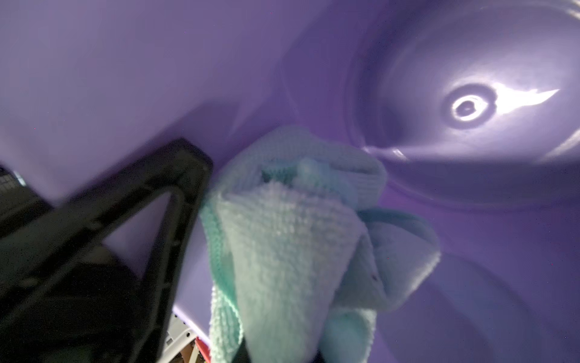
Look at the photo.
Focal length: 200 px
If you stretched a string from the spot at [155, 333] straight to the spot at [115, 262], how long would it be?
3.1 cm
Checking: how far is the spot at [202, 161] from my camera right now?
7.4 cm
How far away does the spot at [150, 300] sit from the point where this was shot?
7.6 cm
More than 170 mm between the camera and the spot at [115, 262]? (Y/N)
N
